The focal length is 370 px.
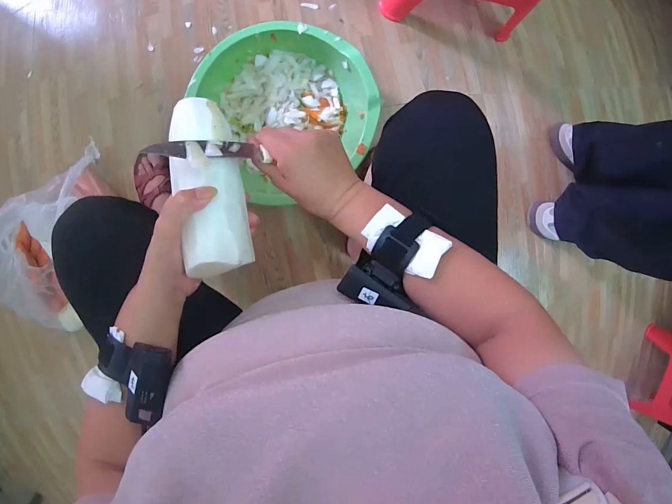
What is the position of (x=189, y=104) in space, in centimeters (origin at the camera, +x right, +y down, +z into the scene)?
(-14.4, -14.2, 31.4)

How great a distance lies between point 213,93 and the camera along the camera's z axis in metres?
0.62

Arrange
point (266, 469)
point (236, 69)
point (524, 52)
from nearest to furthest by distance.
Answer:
1. point (266, 469)
2. point (236, 69)
3. point (524, 52)

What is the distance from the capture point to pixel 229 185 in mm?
308

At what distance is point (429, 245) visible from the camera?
31.2 centimetres

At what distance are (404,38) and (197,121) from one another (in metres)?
0.62

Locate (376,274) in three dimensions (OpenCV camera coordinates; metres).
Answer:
(0.039, 0.022, 0.345)

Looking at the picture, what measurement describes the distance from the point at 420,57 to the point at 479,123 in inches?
19.08

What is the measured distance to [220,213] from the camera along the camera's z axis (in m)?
0.29

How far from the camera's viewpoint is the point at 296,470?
0.16 metres

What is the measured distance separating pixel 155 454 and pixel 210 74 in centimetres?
60.6

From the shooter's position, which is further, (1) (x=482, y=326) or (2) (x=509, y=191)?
(2) (x=509, y=191)

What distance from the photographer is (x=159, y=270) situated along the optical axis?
0.926 feet

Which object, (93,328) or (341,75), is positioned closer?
(93,328)

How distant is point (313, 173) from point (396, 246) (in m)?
0.10

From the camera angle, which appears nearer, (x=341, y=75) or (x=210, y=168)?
(x=210, y=168)

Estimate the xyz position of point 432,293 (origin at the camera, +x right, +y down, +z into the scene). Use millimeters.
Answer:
(86, 38, 319)

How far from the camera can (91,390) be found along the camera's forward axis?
0.825ft

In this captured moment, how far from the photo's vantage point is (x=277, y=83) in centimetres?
65.5

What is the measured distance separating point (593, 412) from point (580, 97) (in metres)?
1.02

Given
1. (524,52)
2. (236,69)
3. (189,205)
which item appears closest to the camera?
(189,205)

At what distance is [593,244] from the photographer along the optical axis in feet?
2.43

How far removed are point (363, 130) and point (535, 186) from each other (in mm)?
517
